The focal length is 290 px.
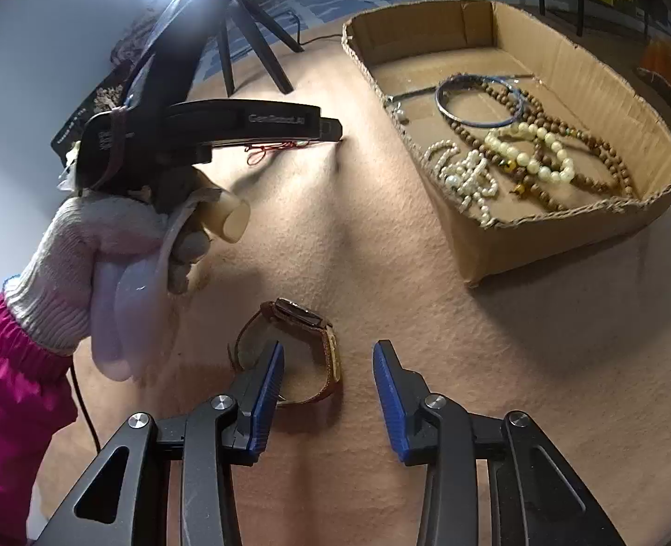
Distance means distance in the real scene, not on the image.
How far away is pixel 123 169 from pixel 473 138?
0.201 meters

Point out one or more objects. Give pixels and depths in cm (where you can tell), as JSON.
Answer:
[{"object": "red cord", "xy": [265, 149]}, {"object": "brown-strapped wristwatch", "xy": [306, 336], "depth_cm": 15.5}, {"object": "blue bangle", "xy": [478, 102]}, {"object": "cardboard box", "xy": [545, 239], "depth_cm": 8.7}]

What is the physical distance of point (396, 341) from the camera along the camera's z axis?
0.140 metres

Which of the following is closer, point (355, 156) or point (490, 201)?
point (490, 201)

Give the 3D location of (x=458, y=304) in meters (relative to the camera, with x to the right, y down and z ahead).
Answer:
(0.063, 0.016, 0.136)

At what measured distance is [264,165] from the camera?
227mm

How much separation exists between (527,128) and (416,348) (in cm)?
16.2

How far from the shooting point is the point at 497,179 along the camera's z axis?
0.476 feet

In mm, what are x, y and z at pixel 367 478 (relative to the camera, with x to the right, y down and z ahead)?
(17, 101, 115)

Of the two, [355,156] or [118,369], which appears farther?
[355,156]

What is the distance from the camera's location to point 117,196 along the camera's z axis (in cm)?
10.5

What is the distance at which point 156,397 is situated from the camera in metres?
0.171

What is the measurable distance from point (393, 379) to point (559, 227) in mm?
81

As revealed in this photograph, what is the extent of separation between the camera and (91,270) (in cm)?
11.0

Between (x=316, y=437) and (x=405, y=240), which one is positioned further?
(x=405, y=240)

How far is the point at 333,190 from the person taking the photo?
19.1 cm

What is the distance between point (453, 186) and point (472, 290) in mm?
58

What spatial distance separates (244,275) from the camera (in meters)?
0.186
